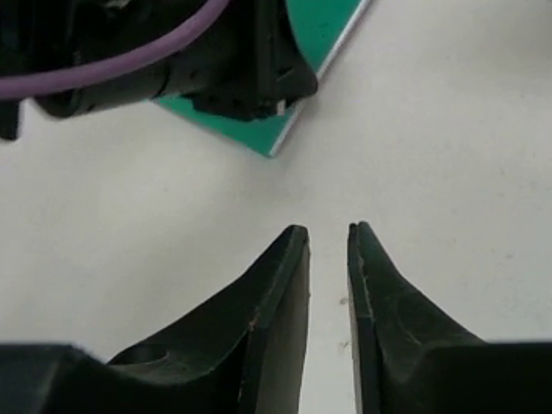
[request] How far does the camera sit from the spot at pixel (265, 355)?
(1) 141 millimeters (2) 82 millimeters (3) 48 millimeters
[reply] 2
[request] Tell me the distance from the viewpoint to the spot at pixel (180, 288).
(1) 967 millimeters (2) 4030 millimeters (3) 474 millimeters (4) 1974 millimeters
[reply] 3
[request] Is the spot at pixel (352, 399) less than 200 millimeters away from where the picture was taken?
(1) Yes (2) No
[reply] 2
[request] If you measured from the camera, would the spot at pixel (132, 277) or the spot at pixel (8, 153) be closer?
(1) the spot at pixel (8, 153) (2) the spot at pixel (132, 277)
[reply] 2
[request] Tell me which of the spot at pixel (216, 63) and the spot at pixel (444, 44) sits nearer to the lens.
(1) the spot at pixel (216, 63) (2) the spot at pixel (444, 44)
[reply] 1
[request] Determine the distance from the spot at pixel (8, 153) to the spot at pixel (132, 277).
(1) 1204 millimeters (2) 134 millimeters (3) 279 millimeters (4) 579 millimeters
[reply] 3
